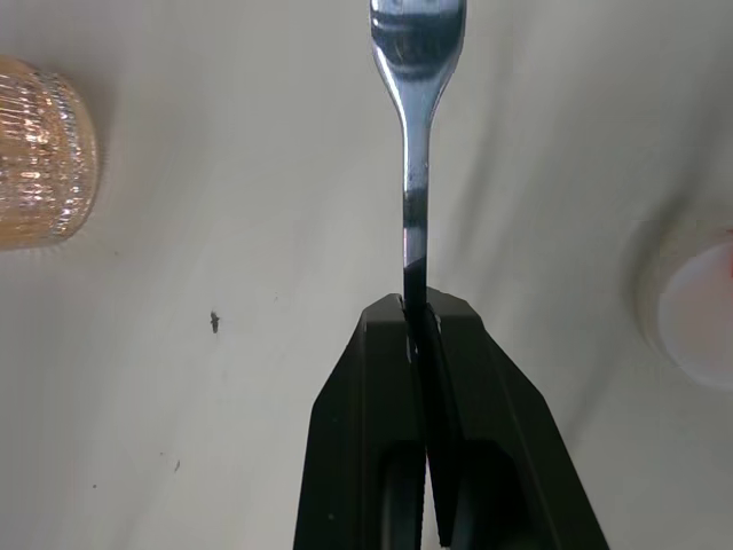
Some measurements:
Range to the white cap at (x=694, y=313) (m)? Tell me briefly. Looking through the camera, the white cap at (x=694, y=313) is about 0.106 m away.
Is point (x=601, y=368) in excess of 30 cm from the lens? nope
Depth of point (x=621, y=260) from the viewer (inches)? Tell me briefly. In camera coordinates, point (x=621, y=260) has a depth of 4.6 in.
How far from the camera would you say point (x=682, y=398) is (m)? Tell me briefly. The depth of point (x=682, y=398) is 0.116 m.
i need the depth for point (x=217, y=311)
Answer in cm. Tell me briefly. Measured from the camera, point (x=217, y=311) is 15.3 cm away.
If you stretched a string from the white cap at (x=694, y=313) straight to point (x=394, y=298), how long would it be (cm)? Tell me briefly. The real-world distance between the white cap at (x=694, y=313) and point (x=394, y=298) is approximately 7.4 cm.
